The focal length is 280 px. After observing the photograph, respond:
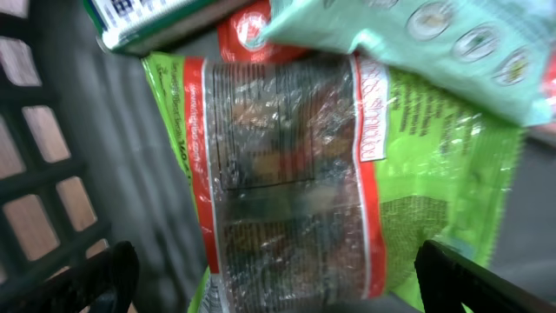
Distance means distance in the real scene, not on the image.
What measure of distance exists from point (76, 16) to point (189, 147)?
0.321 feet

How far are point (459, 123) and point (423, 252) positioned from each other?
0.064 meters

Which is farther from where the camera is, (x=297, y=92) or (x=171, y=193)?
(x=171, y=193)

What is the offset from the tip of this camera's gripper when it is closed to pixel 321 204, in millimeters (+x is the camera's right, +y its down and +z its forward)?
(19, -14, 24)

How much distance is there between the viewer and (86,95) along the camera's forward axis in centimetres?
14.6

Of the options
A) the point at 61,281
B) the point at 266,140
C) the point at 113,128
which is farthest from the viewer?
the point at 113,128

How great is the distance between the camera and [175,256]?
0.169 m

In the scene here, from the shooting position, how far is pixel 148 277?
16.9 cm

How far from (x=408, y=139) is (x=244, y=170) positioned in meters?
0.072

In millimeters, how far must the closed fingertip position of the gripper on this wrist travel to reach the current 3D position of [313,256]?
30

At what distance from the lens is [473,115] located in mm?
123

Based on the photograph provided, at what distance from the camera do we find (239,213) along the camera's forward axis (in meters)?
0.114

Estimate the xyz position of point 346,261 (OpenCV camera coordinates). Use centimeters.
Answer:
(2.9, 4.5, 12.1)

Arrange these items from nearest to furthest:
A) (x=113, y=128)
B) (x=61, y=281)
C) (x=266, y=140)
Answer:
(x=61, y=281) < (x=266, y=140) < (x=113, y=128)

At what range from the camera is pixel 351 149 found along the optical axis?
4.68 inches

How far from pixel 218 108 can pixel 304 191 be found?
1.91 inches

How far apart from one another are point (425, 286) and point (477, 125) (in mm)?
77

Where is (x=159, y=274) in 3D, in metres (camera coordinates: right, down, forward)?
(-0.072, 0.071, 0.169)

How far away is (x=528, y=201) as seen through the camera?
15.9cm

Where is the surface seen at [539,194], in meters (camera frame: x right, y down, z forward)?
(0.148, 0.021, 0.159)

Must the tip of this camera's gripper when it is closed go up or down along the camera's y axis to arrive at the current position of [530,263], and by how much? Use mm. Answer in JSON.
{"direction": "down", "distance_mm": 29}

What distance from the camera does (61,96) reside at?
14.3 centimetres

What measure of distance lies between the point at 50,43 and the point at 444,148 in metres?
0.194

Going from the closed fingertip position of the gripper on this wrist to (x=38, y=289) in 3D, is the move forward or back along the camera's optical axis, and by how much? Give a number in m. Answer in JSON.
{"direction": "back", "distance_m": 0.032}

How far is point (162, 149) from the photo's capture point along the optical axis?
6.22 inches

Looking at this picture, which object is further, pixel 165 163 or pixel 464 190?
pixel 165 163

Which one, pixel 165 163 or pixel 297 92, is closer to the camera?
pixel 297 92
